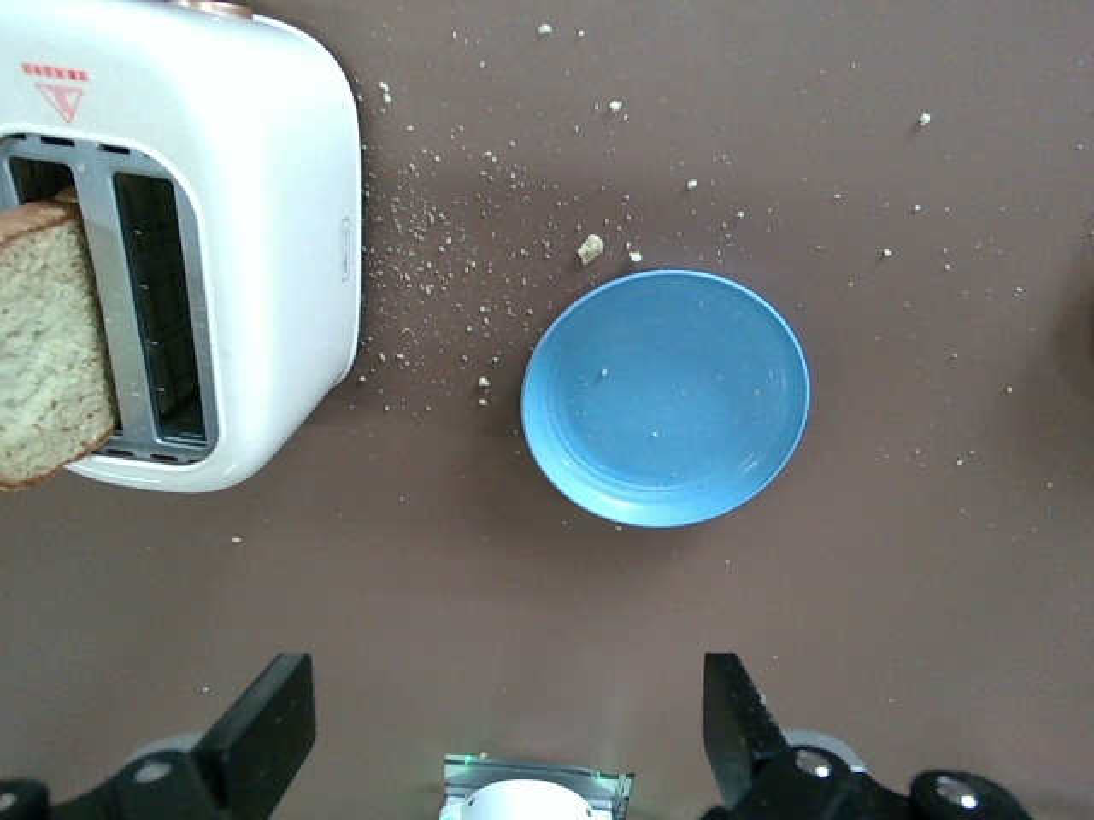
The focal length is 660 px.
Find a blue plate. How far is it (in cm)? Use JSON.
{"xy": [667, 393], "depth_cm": 47.4}
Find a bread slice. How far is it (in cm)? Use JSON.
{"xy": [58, 414], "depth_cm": 29.2}
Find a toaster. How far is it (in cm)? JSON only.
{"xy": [195, 118], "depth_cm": 25.7}
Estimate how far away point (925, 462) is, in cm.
49.9
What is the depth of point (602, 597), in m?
0.569
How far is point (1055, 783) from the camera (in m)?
0.664
